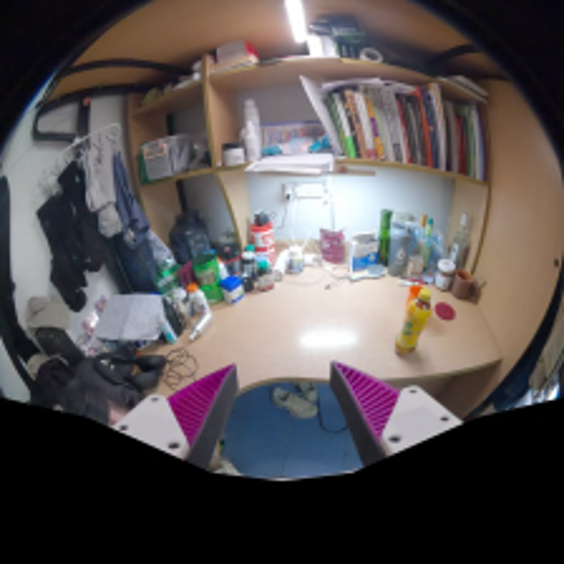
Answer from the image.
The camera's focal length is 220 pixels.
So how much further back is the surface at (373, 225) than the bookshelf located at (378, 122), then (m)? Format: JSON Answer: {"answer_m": 0.520}
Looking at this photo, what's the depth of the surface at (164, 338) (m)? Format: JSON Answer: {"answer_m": 0.661}
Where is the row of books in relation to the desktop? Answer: The books are standing on a shelf above the desktop.
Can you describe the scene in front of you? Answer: I'm facing a cluttered, light wood desk with built-in shelves, lit by a bright lamp overhead. Bottles and containers are crowded along the back and left of the desktop, while its middle is mostly clear. Dark clothes hang on the left, and part of a blue floor shows below the desk.
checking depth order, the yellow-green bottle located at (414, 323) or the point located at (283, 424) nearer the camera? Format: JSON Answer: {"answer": "yellow-green bottle"}
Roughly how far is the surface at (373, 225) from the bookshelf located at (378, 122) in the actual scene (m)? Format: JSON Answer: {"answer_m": 0.584}
